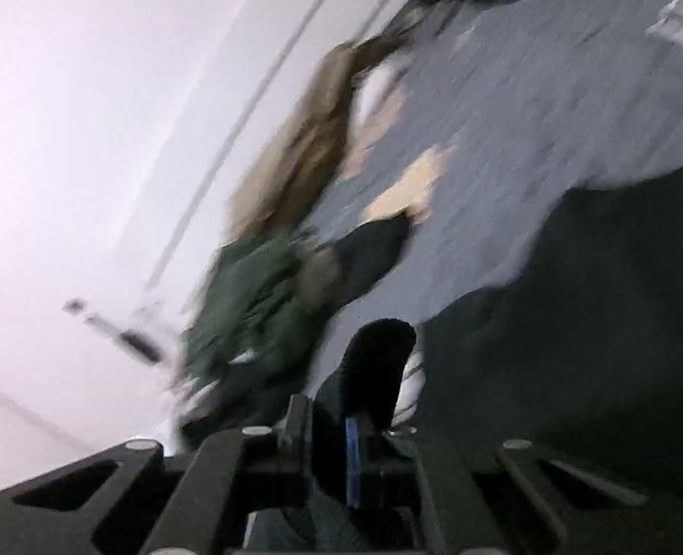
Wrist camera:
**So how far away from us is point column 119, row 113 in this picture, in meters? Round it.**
1.65m

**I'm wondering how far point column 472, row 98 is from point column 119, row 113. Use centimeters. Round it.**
137cm

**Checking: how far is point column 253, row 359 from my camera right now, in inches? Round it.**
29in

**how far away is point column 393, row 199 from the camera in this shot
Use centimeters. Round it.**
80cm

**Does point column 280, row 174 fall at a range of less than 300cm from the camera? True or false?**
true

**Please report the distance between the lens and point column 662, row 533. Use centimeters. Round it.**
6cm

